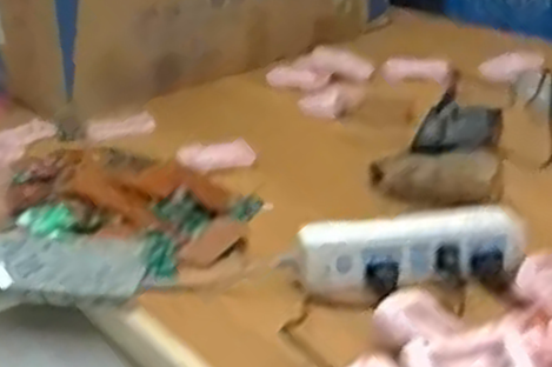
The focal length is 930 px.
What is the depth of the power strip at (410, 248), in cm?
77.2
